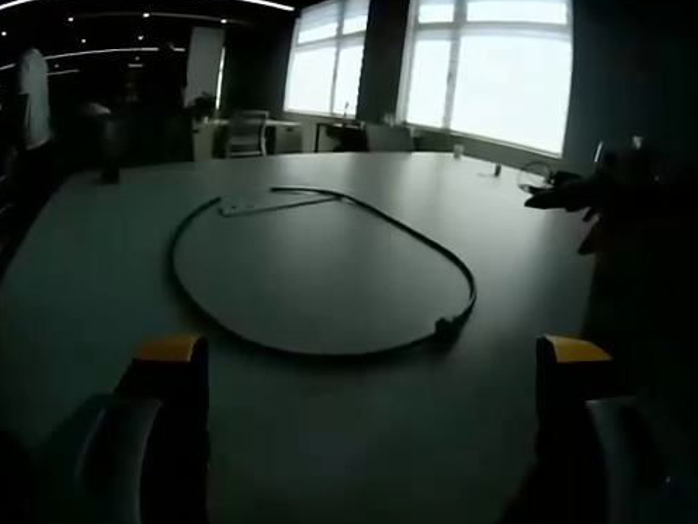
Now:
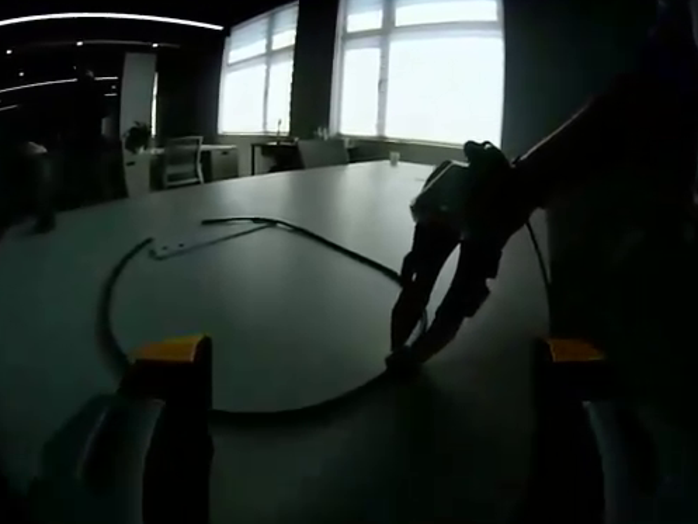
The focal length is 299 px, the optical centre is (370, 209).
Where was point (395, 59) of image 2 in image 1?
[465, 54]
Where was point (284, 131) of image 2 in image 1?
[351, 114]
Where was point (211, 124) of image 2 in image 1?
[277, 101]
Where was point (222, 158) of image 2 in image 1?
[287, 134]
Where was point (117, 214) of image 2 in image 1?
[184, 174]
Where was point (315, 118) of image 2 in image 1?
[382, 105]
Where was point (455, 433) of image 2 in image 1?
[486, 398]
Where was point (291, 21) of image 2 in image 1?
[363, 8]
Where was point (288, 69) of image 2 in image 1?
[358, 54]
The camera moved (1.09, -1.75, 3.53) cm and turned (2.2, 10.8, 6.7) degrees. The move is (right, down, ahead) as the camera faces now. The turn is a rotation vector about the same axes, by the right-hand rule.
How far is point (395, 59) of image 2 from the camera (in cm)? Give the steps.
Match in image 1: (465, 54)
Lens distortion: too large to triangulate
Estimated depth ≈ 271.9 cm
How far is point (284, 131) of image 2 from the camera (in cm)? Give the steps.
Match in image 1: (351, 114)
Lens distortion: small
With the camera's turn undone = (351, 114) rotated by (-2.2, -10.8, -6.7) degrees = (283, 130)
Parallax in x = 283 - 284 = -1 px, too small to triangulate
Estimated depth ≈ 377.6 cm
